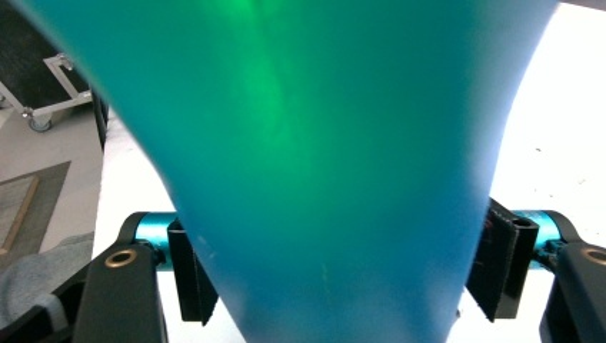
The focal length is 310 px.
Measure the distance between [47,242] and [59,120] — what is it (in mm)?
1290

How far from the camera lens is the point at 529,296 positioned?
0.13m

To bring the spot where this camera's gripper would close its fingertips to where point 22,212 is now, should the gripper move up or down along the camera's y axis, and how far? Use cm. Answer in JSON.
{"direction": "down", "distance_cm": 19.5}

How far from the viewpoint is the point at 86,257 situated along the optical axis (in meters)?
0.27

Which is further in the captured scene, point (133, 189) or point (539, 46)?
point (539, 46)

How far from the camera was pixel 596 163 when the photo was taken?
0.19 meters

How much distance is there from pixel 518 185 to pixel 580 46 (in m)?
0.21

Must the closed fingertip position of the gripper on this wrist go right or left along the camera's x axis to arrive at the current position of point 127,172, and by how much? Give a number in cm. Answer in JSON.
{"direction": "left", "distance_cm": 15.0}

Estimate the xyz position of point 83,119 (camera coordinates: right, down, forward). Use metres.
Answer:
(-1.575, -0.380, 2.223)

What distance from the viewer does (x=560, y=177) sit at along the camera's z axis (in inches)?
7.36

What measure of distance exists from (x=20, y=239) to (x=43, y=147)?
2.784ft

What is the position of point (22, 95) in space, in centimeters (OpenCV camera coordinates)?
(-192.7, -53.1, 212.4)

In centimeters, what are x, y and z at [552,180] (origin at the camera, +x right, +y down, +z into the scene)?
(15.2, 0.5, 18.6)

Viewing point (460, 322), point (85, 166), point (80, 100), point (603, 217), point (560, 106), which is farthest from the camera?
point (80, 100)

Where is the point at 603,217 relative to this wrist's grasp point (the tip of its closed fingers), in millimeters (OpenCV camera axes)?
(152, 16, 52)

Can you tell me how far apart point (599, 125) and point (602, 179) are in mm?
58

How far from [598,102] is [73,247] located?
45.7 cm

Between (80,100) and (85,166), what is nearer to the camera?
(85,166)

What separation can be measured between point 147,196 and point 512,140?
0.864 feet

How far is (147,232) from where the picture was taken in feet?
0.25

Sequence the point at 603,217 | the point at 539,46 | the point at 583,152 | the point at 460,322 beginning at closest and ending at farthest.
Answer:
the point at 460,322 → the point at 603,217 → the point at 583,152 → the point at 539,46

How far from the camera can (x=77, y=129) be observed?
2133 millimetres

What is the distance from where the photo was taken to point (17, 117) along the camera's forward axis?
2412mm

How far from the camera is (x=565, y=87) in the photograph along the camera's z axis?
250 millimetres

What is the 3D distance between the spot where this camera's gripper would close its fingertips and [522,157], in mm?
164

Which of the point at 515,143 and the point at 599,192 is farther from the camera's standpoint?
the point at 515,143

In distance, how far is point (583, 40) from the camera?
0.981 feet
